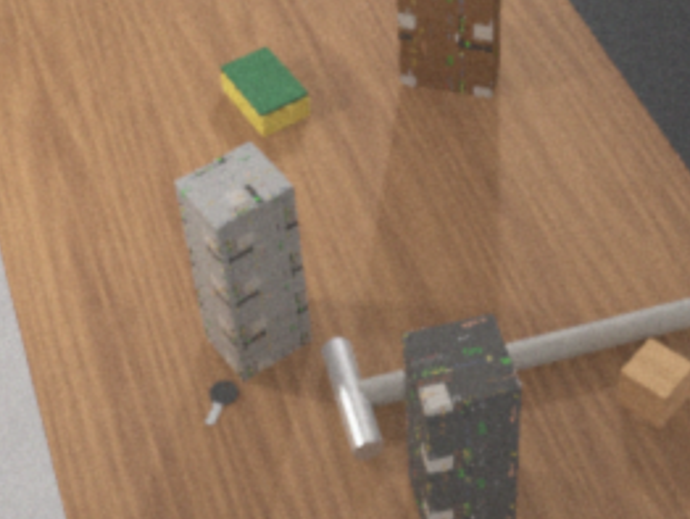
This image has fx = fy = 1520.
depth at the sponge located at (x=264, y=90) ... 1.54 m.
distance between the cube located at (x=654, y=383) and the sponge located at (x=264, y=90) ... 0.51 m.
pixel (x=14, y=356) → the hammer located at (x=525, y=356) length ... 1.14 m.
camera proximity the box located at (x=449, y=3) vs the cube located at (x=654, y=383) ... The cube.
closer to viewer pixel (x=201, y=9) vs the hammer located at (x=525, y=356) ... The hammer located at (x=525, y=356).
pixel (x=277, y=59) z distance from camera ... 1.57 m.
